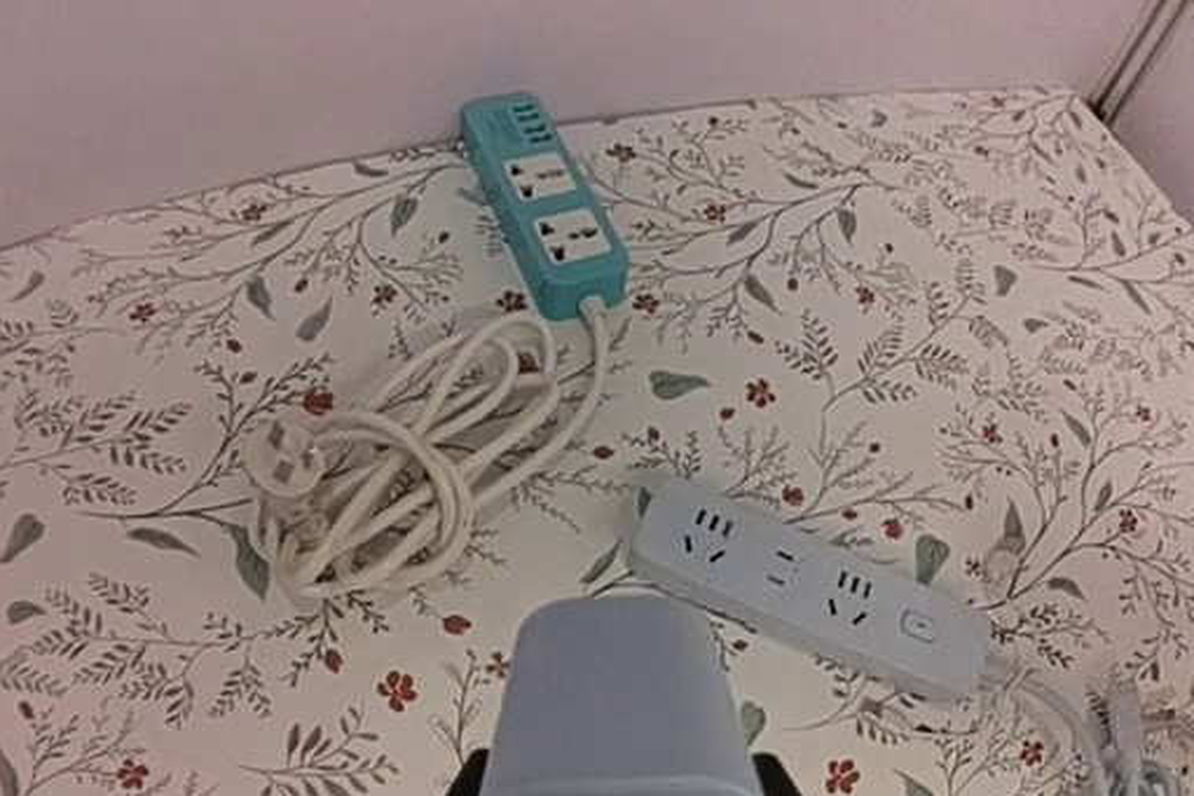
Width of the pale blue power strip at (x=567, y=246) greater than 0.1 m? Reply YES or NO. NO
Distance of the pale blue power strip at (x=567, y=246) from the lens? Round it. About 0.42 m
